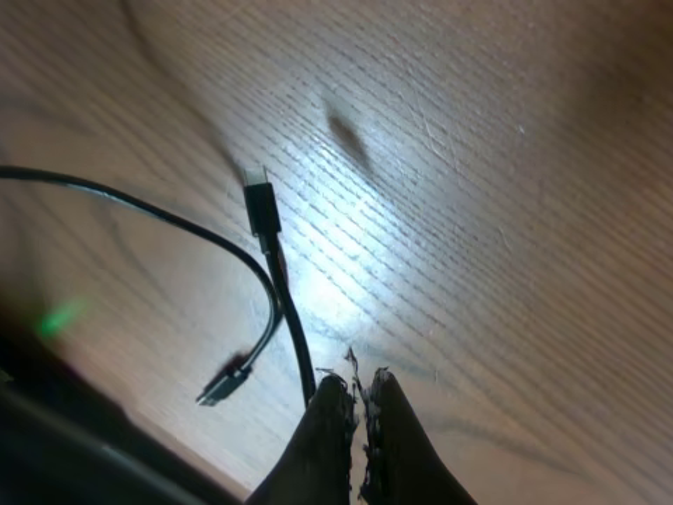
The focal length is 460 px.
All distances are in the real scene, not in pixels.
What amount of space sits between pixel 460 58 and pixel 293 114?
7.0 cm

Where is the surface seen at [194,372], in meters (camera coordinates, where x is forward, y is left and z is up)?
(0.285, 0.088, -0.074)

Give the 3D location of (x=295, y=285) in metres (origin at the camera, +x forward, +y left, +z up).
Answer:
(0.229, 0.020, -0.016)

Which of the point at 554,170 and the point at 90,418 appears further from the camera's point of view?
the point at 90,418

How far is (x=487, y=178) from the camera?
175 millimetres

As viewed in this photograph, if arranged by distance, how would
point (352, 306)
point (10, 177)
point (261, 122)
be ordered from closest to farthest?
1. point (261, 122)
2. point (352, 306)
3. point (10, 177)

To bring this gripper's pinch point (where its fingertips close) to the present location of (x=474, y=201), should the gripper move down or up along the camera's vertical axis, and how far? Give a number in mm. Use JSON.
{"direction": "up", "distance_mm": 55}

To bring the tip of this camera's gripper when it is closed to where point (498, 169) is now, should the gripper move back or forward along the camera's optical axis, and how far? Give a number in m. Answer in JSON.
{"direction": "forward", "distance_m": 0.077}

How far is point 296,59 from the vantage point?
18.0 centimetres

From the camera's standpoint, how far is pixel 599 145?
15.7cm

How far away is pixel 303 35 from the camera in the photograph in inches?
6.90

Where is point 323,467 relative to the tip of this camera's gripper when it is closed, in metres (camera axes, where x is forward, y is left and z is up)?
(-0.035, 0.005, 0.006)

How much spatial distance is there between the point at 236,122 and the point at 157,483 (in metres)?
0.259

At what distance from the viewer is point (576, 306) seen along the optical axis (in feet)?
0.608

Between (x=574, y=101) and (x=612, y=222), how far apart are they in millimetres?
48

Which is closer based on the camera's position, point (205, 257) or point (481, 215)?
point (481, 215)

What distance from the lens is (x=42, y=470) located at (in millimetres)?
300

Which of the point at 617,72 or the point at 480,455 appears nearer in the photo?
the point at 617,72

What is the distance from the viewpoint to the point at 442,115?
6.74 inches

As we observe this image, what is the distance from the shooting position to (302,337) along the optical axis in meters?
0.243

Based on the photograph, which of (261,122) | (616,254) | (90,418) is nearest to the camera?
(616,254)

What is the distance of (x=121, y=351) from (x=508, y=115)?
0.270 metres

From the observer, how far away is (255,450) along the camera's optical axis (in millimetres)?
299

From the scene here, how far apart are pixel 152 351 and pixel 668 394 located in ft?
0.908

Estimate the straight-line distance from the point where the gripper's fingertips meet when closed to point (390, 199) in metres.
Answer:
0.115

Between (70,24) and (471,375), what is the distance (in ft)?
0.808

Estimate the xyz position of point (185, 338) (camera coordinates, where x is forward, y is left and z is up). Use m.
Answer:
(0.274, 0.089, -0.051)
